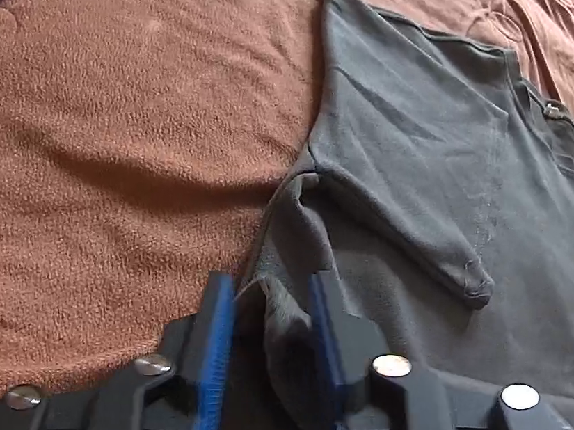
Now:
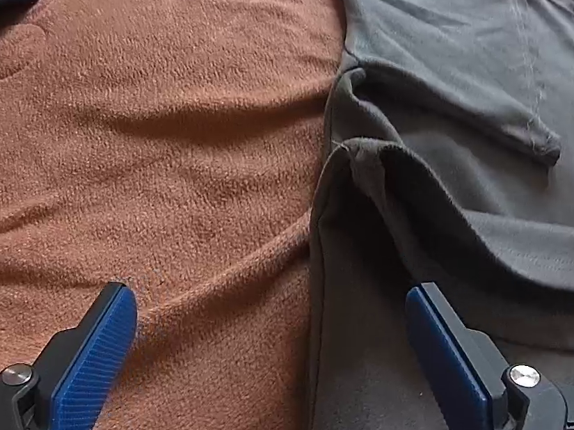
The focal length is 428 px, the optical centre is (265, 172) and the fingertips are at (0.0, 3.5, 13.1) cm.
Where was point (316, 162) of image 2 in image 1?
[243, 256]
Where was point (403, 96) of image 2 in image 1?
[350, 209]
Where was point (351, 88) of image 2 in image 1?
[300, 192]
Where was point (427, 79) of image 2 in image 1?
[379, 197]
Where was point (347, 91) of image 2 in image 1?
[294, 195]
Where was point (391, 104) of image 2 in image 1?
[336, 214]
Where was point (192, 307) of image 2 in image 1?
[82, 378]
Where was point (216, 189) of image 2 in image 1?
[136, 257]
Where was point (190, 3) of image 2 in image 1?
[170, 40]
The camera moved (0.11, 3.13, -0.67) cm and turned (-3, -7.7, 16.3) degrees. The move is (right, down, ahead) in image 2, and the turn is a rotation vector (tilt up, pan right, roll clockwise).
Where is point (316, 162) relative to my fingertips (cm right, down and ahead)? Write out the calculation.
Same point in image 1: (243, 256)
Lens distortion: small
With the camera's turn undone = (243, 256) rotated by (3, 7.7, -16.3) degrees = (321, 228)
Disparity in y = 228 - 162 = 66 px
Pixels from centre = 228 - 172 = 56 px
Depth = (focal length * move down - pixels from centre * move ahead) / disparity = (428 * 3.13 - 56 * (-0.67)) / 66 = (1339.64 - (-37.52)) / 66 = 1377.16 / 66 = 20.9 cm
Right of the camera = (x - centre x) * depth / focal length = (316 - 265) * 20.9 / 428 = 2.5 cm
Down from the camera = (y - centre y) * depth / focal length = (162 - 172) * 20.9 / 428 = -0.5 cm
From the fingertips = (right, down, depth) - fingertips = (2.5, -0.5, 20.9) - (0.0, 3.5, 13.1) = (2.5, -4.0, 7.8) cm
Between the fingers? no
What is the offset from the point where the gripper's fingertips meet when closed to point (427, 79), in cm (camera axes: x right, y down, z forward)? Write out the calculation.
Same point in image 1: (379, 197)
Lens distortion: too large to triangulate
Depth by eye: about 21.5 cm
Right of the camera: about 8.7 cm
Down from the camera: about -5.0 cm
From the fingertips = (right, down, depth) - fingertips = (8.7, -5.0, 21.5) - (0.0, 3.5, 13.1) = (8.7, -8.5, 8.4) cm
Between the fingers? no
